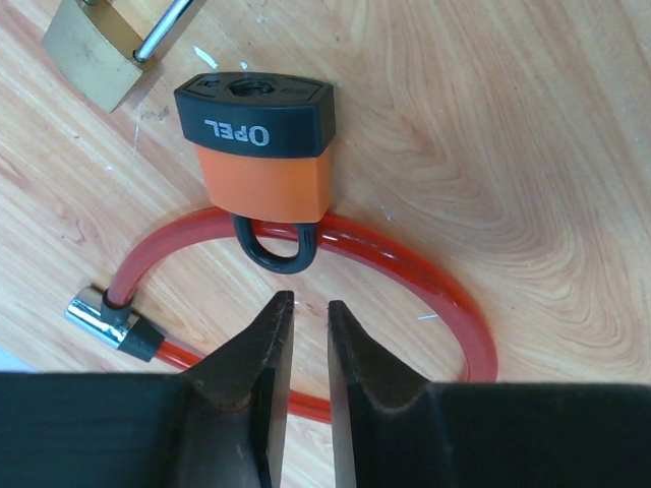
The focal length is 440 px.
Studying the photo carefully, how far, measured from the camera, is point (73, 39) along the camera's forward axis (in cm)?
13.4

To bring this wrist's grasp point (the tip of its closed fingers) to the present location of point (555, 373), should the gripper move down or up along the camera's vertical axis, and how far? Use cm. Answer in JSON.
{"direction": "down", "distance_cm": 3.4}

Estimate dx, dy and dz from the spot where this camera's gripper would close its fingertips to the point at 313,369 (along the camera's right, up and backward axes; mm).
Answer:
(-2, -53, -107)

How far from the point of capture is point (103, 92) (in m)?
0.145

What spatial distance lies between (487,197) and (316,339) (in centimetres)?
12.5

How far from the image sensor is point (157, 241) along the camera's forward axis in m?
0.200

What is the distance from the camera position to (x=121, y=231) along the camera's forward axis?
0.225 meters

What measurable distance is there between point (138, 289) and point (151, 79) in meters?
0.148

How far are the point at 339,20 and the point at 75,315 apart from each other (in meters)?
0.243

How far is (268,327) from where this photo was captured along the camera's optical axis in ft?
0.353

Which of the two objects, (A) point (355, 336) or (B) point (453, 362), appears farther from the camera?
(B) point (453, 362)

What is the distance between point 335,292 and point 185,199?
0.078 metres

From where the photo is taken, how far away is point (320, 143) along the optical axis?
12.4 centimetres

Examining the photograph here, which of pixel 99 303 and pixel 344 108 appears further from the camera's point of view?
pixel 99 303

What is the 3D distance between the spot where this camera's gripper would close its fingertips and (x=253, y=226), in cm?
3.7

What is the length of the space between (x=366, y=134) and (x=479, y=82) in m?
0.036

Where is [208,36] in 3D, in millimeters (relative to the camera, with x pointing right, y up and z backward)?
(-36, 63, -133)

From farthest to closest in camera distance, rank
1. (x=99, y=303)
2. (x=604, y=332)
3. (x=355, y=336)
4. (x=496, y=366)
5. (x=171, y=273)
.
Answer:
(x=99, y=303), (x=171, y=273), (x=496, y=366), (x=604, y=332), (x=355, y=336)

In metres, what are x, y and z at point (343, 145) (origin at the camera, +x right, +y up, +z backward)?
(0.006, 0.032, -0.144)

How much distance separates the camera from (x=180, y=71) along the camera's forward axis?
0.475 ft

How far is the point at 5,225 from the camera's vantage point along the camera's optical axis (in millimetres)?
265

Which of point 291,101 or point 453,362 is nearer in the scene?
point 291,101

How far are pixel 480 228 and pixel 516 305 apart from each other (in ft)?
0.129

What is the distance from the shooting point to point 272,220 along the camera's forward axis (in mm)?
145

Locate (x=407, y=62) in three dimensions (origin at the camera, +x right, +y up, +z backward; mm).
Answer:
(22, 49, -119)

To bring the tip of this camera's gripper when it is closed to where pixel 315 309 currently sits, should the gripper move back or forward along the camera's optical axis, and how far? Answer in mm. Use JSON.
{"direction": "forward", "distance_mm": 64}

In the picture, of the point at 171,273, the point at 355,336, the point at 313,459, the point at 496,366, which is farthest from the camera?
the point at 313,459
